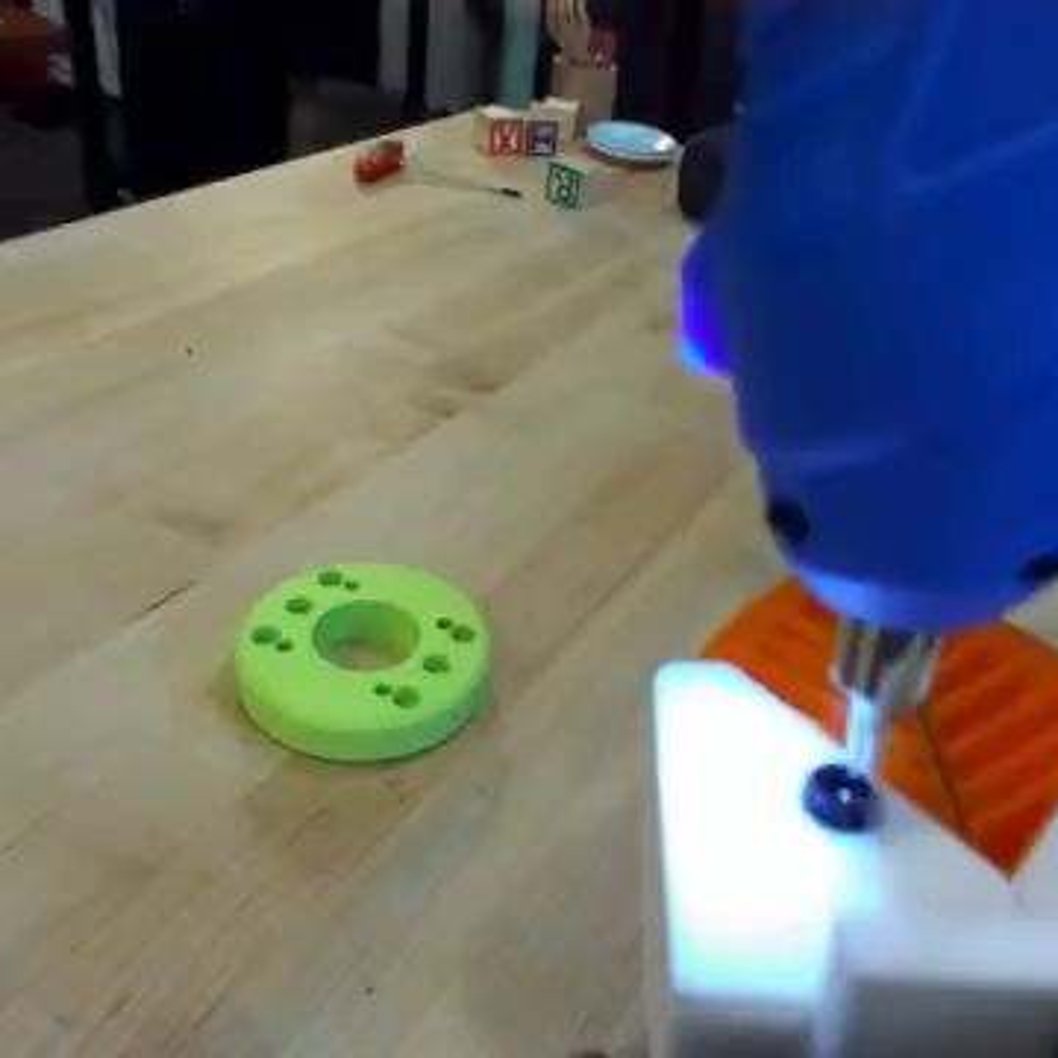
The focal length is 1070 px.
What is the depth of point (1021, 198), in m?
0.079
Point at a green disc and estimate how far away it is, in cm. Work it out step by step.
Position in the image: (360, 648)
Opposite edges: (236, 662), (486, 662)
Size in pixels = 486 - 236 = 250 px
Real size ≈ 8.4 cm
Depth = focal length * real size / size in pixels = 1070 * 8.4 / 250 = 36.0 cm
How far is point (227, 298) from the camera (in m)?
0.621
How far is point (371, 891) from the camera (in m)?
0.320
